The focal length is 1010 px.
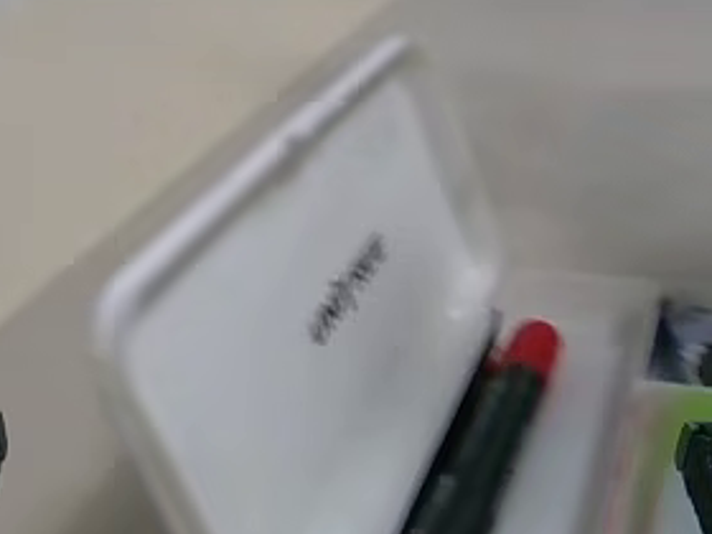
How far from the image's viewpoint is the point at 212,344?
0.189 metres

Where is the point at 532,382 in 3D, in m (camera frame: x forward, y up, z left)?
(0.277, -0.032, -0.048)

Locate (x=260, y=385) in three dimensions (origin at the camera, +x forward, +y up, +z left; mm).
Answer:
(201, -24, 20)

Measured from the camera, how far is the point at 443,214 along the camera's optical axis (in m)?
0.303

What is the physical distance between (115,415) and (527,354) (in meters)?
0.155

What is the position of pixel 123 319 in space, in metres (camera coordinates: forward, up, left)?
(0.161, -0.009, 0.038)

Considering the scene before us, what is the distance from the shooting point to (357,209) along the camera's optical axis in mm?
254

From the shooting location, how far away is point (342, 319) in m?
0.238

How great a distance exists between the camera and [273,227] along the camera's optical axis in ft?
0.716

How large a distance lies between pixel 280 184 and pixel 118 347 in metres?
0.074

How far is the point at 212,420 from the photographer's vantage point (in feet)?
0.602

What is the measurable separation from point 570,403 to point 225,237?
136 mm

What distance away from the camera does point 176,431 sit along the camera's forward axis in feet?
0.559

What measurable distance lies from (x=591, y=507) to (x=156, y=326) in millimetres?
136

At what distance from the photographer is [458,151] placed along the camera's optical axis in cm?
31.0

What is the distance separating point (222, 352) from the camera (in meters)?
0.191
